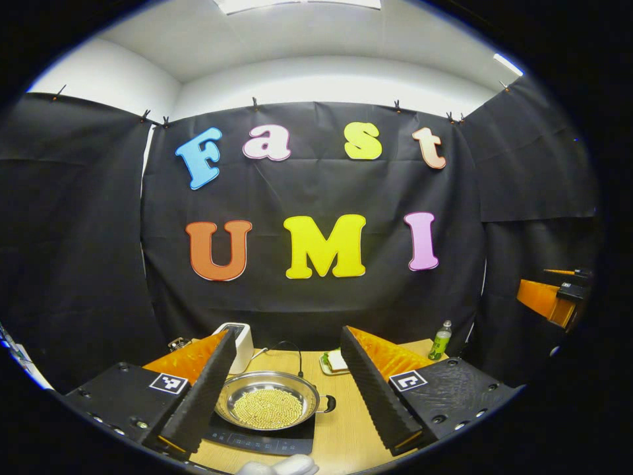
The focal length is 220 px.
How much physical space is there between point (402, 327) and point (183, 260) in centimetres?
106.2

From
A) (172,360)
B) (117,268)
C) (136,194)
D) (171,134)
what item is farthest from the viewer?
(171,134)

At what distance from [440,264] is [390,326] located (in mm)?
393

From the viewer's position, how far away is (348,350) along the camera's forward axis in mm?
128

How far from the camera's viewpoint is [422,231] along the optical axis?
0.847m

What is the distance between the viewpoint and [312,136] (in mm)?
830

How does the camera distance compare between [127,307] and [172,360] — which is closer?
[172,360]

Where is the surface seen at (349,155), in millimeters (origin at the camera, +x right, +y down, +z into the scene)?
(149, -400, 840)

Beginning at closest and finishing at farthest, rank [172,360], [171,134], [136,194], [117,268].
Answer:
1. [172,360]
2. [117,268]
3. [136,194]
4. [171,134]

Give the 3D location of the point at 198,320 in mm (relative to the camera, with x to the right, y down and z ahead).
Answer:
(-535, 440, 787)

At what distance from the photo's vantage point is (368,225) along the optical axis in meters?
0.843

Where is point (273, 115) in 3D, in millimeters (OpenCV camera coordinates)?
(-183, -655, 819)

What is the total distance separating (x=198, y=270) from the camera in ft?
2.611

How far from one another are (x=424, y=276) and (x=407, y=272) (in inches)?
3.70

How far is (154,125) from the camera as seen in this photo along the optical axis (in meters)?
0.767

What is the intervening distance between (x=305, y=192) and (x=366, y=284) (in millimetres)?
490

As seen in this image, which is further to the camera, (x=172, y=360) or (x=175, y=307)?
(x=175, y=307)

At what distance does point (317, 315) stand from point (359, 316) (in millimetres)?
184

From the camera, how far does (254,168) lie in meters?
0.816

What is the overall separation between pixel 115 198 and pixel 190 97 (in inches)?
40.83

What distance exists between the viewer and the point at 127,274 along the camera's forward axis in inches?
24.63

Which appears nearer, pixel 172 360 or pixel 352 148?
pixel 172 360

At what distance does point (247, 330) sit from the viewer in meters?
0.660
